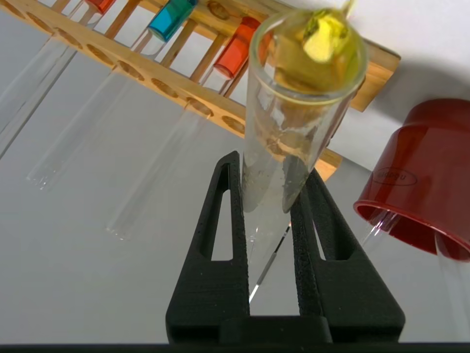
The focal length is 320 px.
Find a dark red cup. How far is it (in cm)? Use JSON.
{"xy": [437, 183], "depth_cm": 19.2}
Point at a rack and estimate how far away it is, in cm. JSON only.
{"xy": [217, 15], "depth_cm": 24.4}
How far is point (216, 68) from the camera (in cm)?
22.7
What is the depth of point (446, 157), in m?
0.20
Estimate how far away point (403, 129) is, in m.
0.23
